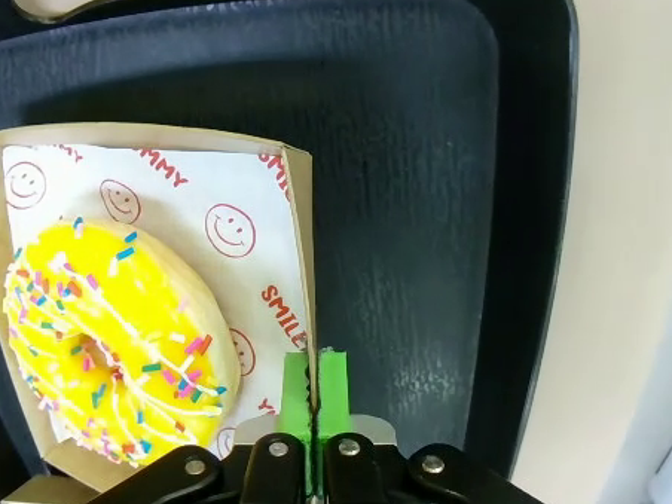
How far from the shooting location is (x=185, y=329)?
5.93 inches

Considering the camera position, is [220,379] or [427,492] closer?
[427,492]

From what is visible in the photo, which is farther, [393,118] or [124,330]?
[393,118]

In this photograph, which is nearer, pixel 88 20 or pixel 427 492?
pixel 427 492

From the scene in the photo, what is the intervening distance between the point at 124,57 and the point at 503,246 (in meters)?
0.156

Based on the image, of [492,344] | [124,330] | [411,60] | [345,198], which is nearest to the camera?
[124,330]

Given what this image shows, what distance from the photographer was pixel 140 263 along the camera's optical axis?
148 mm

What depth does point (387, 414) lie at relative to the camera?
0.243 meters

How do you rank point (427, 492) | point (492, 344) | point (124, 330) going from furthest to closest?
point (492, 344)
point (124, 330)
point (427, 492)

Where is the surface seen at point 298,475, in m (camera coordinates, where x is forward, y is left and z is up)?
(0.095, 0.007, -0.042)

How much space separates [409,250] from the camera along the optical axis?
206 mm

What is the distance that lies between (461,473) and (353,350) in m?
0.132

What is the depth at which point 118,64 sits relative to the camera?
0.173 meters

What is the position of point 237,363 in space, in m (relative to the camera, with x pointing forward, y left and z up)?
(0.162, 0.030, -0.034)

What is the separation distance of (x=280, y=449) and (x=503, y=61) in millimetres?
144

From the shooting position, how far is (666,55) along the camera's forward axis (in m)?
0.174

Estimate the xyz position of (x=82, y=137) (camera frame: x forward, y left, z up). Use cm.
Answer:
(15.2, 7.8, 3.5)

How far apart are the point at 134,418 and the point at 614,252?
201 mm

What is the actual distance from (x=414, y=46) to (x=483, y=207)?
0.214ft

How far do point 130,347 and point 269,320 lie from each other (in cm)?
4.4

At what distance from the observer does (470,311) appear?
219 mm

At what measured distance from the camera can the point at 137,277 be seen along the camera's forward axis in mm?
148

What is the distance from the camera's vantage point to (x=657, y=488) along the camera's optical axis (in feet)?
5.040
